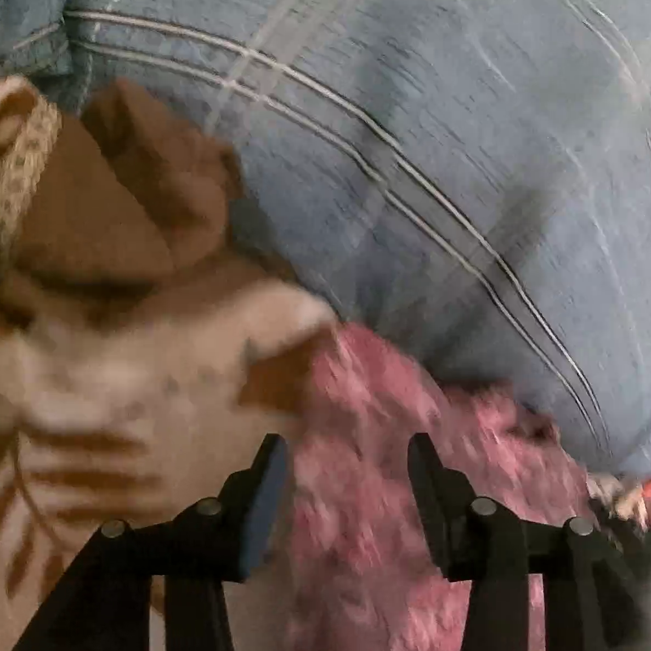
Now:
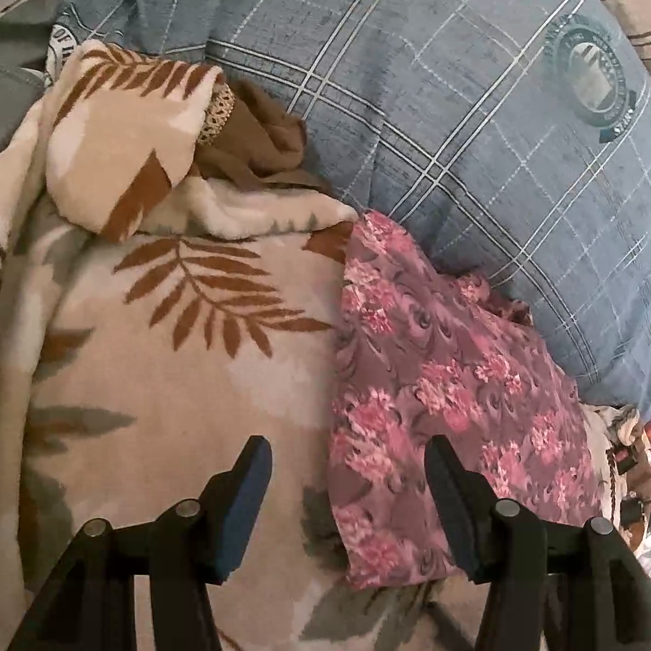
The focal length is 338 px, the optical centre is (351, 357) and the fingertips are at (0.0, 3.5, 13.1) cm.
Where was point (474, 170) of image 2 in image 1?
[537, 256]
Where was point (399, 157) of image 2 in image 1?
[419, 229]
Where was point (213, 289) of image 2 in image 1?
[76, 528]
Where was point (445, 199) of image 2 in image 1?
[483, 302]
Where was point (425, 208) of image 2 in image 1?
[450, 312]
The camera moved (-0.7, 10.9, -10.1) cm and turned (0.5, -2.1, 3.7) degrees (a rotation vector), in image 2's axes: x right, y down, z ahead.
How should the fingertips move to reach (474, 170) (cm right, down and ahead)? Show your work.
Same point in image 1: (537, 256)
Lens distortion: too large to triangulate
Estimated depth ≈ 26.0 cm
Right of the camera ≈ 11.2 cm
Down from the camera ≈ -17.2 cm
From the fingertips = (right, down, depth) − fingertips = (11.2, -17.2, 26.0) − (0.0, 3.5, 13.1) = (11.2, -20.7, 12.9) cm
Between the fingers? no
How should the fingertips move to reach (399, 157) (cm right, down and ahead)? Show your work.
Same point in image 1: (419, 229)
Lens distortion: too large to triangulate
Estimated depth ≈ 24.8 cm
Right of the camera ≈ 4.1 cm
Down from the camera ≈ -17.0 cm
From the fingertips = (right, down, depth) − fingertips = (4.1, -17.0, 24.8) − (0.0, 3.5, 13.1) = (4.1, -20.5, 11.7) cm
Between the fingers? no
